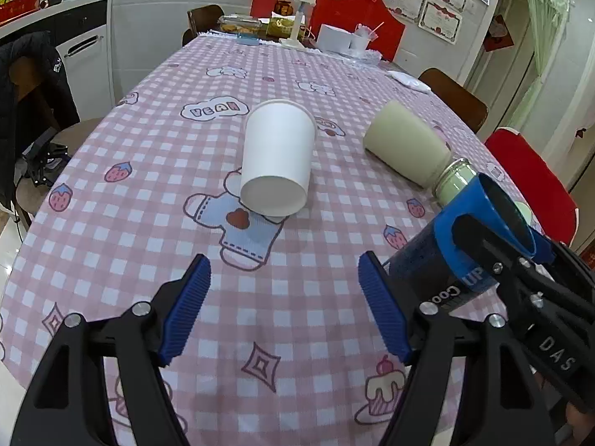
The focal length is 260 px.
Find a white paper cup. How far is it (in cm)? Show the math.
Location: (279, 132)
Opposite edges: (243, 153), (310, 161)
Span in the image = √((310 − 243)² + (161 − 153)²) = 67 px
Real span ≈ 5.5 cm
Distance from the camera = focal length × real span / span in the image = 260 × 5.5 / 67 = 21.3 cm
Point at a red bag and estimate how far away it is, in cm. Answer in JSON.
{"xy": [363, 6], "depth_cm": 84.3}
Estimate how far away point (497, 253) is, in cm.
8.6
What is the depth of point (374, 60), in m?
0.745
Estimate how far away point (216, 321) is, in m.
0.146
